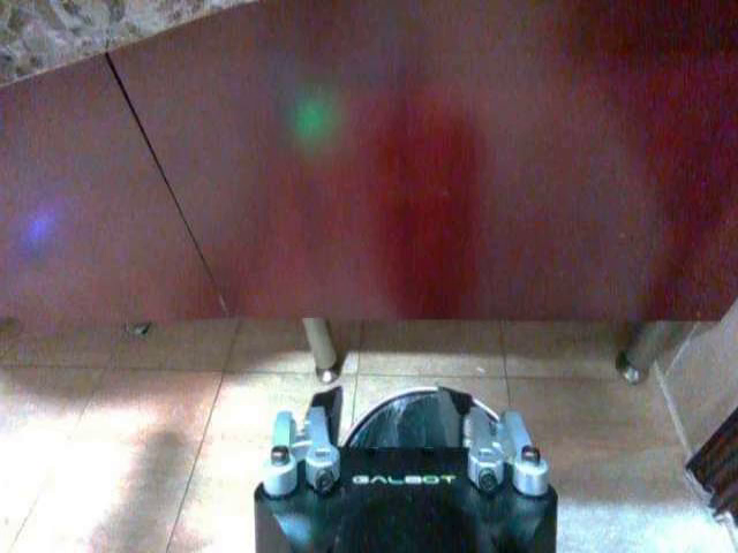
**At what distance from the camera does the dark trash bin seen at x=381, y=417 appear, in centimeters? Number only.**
45.7

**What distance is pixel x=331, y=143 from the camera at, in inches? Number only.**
16.9

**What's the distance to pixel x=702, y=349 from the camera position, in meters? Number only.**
0.580

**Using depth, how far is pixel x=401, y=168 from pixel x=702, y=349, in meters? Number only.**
0.530

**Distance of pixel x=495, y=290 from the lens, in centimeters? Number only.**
54.6

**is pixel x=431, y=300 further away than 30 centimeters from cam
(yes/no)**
yes

